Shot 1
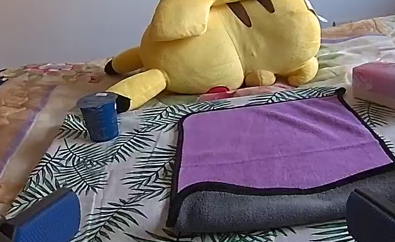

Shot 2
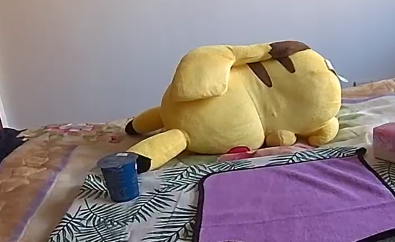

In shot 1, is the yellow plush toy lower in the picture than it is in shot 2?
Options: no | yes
no

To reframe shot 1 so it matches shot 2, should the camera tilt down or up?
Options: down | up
up

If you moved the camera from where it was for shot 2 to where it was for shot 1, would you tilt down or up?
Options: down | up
down

